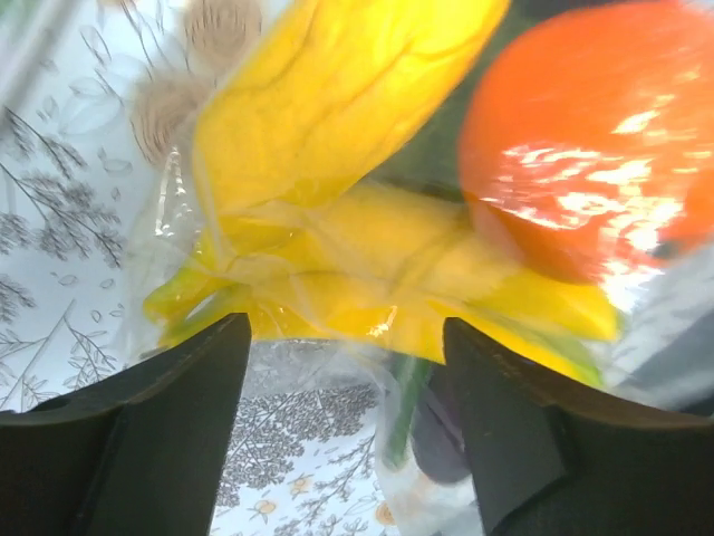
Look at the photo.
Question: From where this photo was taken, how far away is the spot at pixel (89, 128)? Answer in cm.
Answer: 16.4 centimeters.

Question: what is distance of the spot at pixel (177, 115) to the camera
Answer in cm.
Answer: 17.0 centimeters.

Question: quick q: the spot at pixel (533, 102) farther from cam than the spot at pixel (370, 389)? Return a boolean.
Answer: False

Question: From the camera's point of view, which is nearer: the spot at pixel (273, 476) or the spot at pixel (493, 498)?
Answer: The spot at pixel (493, 498).

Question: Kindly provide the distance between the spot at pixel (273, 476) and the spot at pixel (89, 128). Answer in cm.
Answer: 22.4 centimeters.

